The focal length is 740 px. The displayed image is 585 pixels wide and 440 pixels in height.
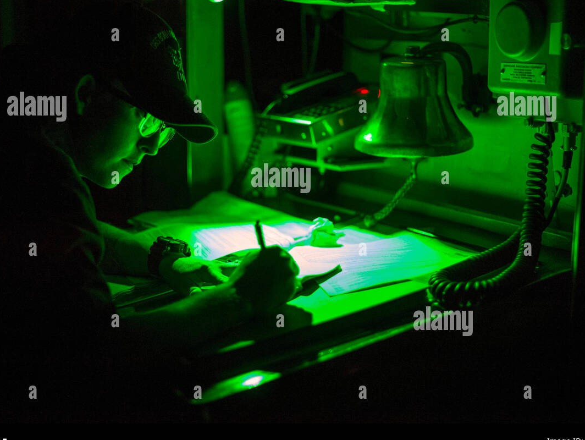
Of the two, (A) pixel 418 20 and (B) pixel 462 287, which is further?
(A) pixel 418 20

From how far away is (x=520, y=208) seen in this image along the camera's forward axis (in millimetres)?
1759

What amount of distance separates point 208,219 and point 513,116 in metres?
0.78

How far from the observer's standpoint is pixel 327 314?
122 cm

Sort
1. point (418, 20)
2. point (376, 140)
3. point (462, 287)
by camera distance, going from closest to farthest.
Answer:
point (462, 287) → point (376, 140) → point (418, 20)

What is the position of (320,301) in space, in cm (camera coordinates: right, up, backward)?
(5, -14, -129)

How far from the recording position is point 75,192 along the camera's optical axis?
1117 millimetres

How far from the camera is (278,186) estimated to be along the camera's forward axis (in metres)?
2.11

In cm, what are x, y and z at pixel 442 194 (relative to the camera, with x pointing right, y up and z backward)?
(39, 7, -194)

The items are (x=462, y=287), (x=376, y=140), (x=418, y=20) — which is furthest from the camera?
(x=418, y=20)

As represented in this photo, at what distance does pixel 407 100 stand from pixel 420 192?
1.52 feet

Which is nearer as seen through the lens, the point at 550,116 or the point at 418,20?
the point at 550,116

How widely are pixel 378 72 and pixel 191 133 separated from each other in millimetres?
863

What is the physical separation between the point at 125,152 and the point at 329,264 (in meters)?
0.45

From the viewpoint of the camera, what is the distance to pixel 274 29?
2.12 m

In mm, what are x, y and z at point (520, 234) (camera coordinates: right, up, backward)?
(456, -29, -1485)

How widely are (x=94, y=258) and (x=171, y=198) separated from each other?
2.92 feet

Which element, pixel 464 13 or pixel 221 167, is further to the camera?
pixel 221 167

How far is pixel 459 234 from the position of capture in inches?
66.5

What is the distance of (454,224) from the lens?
69.5 inches

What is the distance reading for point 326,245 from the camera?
1.61 m

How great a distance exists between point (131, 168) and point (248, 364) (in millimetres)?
484

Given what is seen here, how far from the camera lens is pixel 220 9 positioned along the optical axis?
6.71ft
